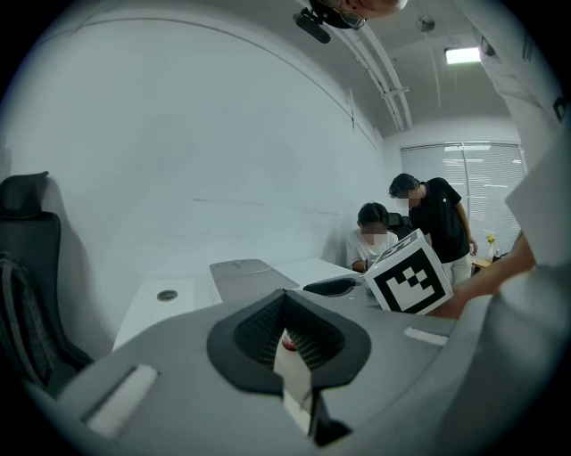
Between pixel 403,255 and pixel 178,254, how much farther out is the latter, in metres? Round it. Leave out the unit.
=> 0.33
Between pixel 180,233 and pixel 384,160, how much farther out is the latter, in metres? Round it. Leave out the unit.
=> 1.60
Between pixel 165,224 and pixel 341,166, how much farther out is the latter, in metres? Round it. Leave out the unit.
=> 0.66
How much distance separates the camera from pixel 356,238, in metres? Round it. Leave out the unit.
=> 1.01
